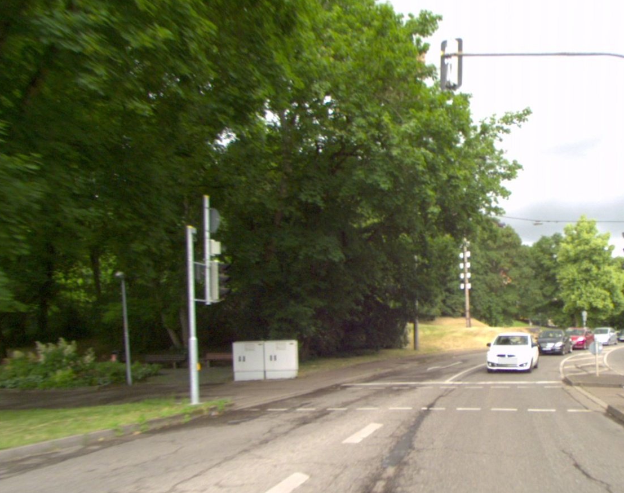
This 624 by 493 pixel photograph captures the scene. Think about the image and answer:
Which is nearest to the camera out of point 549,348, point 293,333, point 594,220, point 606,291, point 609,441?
point 609,441

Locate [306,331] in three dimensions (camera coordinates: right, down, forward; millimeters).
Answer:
(-119, 3818, 23231)

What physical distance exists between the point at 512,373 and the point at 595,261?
49.4 m

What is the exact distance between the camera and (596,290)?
56139 mm

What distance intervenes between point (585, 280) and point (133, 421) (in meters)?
60.2

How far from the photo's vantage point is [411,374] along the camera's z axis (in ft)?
61.8

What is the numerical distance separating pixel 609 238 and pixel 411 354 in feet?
144

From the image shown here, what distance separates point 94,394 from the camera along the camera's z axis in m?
18.4

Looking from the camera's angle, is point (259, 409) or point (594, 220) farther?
point (594, 220)

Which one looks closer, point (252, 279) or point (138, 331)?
point (252, 279)

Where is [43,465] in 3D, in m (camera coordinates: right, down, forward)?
(-3.88, 3.27, 8.14)

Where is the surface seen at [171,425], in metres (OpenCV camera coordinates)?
(-2.60, 3.45, 10.15)

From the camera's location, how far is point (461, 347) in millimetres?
35991

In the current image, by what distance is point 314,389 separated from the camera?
15544mm

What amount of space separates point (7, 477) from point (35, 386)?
13473 millimetres

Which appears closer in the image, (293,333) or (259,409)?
(259,409)

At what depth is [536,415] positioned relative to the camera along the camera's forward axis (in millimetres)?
8841

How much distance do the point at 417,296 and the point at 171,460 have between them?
20995mm

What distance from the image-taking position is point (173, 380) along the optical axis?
22.4 m

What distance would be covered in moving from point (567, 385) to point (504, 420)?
5.97 meters

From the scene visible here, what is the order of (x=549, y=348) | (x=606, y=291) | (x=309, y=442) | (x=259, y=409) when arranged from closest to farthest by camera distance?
1. (x=309, y=442)
2. (x=259, y=409)
3. (x=549, y=348)
4. (x=606, y=291)

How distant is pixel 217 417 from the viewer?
1113 centimetres

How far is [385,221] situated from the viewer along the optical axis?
2670 cm
